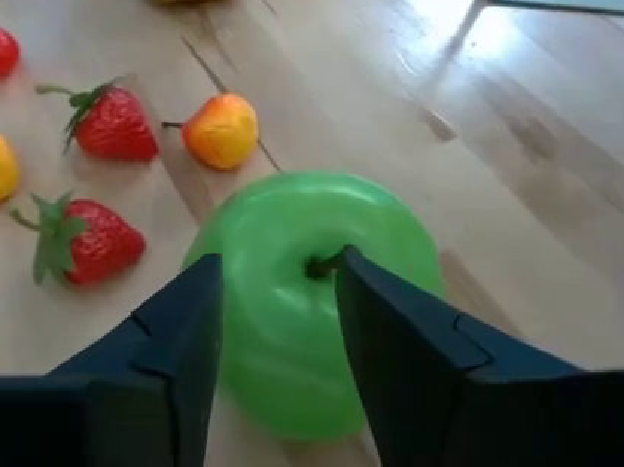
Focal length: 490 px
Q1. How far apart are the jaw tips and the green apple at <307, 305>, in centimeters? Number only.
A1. 1.3

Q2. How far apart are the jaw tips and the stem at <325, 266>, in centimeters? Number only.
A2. 1.6

